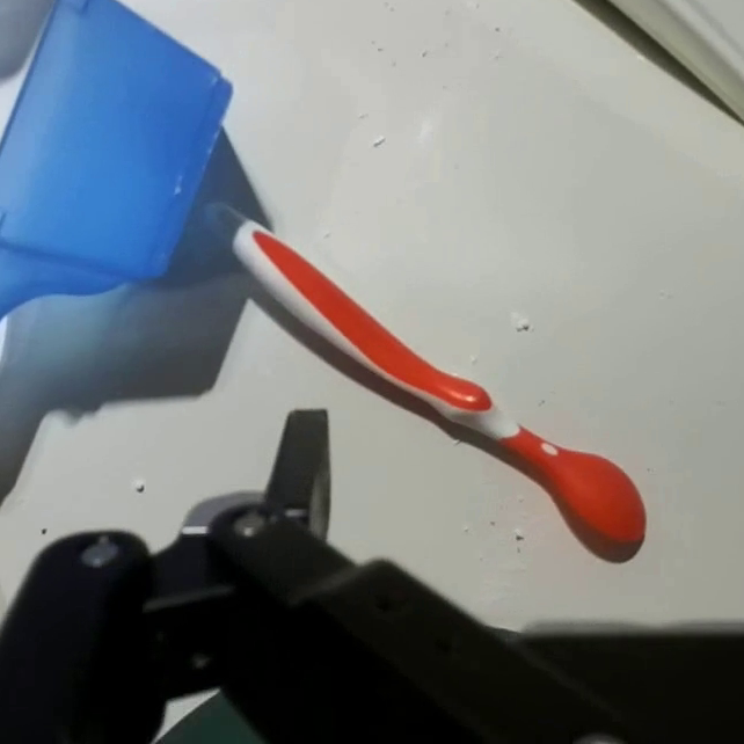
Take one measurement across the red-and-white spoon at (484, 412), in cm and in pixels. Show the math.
True span ≈ 17.1 cm
Opposite edges: (208, 213), (644, 527)
Span in pixels = √((644 - 208)² + (527 - 213)²) = 537 px
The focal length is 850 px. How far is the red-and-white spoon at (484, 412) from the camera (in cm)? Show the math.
Distance from the camera = focal length · true span / span in pixels = 850 · 17.1 / 537 = 27.1 cm
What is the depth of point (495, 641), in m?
0.086
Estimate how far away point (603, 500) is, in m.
0.270
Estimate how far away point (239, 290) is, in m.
0.268
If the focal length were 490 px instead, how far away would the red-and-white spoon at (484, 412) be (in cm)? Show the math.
Distance from the camera = focal length · true span / span in pixels = 490 · 17.1 / 537 = 15.6 cm
